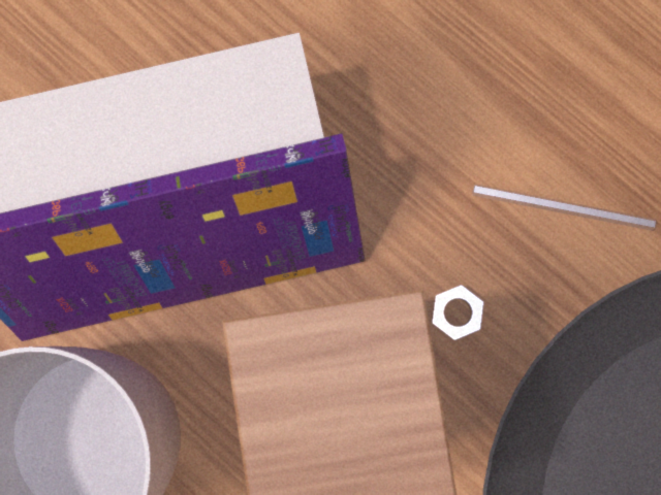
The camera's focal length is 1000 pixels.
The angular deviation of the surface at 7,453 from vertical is 7 deg.
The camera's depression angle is 85 deg.
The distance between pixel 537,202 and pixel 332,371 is 177 mm.
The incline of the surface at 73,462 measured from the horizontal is 0 deg.
